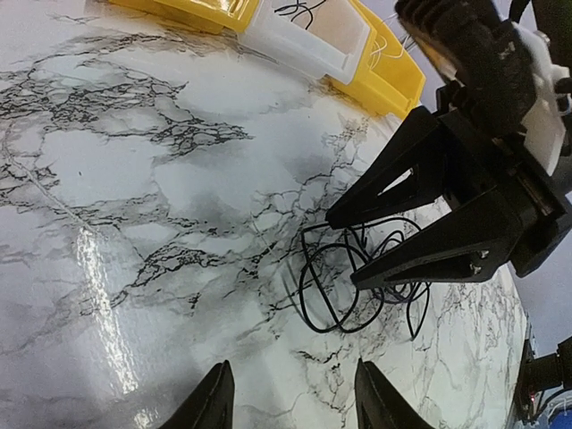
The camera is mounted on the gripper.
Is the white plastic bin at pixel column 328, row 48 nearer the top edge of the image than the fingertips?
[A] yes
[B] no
A
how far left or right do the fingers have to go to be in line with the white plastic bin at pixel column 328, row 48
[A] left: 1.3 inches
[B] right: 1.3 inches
B
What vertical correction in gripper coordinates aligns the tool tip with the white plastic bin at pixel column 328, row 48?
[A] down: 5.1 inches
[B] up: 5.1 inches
B
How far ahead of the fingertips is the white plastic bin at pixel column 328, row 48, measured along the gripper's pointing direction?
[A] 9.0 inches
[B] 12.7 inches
A
